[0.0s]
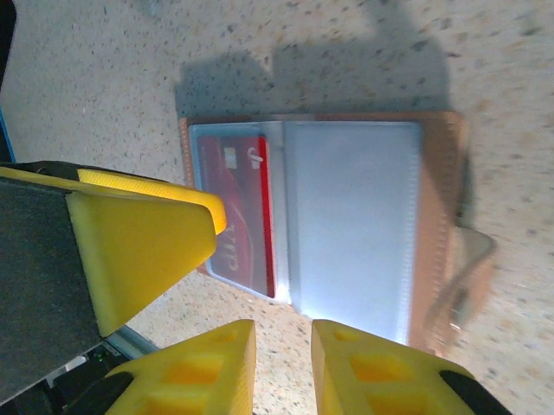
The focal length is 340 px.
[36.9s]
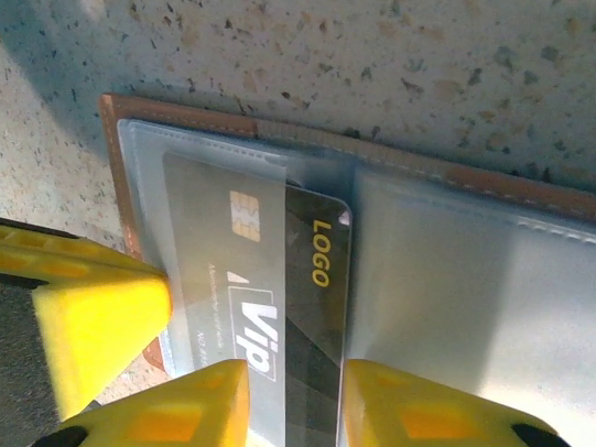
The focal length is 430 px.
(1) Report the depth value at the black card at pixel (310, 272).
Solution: about 93 millimetres
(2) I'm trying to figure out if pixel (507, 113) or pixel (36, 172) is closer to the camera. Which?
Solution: pixel (507, 113)
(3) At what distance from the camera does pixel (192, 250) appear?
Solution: about 116 millimetres
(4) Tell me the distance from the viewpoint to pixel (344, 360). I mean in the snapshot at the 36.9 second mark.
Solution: about 98 millimetres
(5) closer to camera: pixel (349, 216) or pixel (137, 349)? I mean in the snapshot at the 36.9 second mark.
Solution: pixel (349, 216)
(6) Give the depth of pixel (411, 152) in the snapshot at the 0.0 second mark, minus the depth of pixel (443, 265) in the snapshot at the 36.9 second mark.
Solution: 43 millimetres
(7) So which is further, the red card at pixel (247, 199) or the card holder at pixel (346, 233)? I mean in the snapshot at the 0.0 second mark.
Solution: the red card
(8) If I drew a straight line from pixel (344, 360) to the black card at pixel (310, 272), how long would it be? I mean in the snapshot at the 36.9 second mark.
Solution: about 23 millimetres
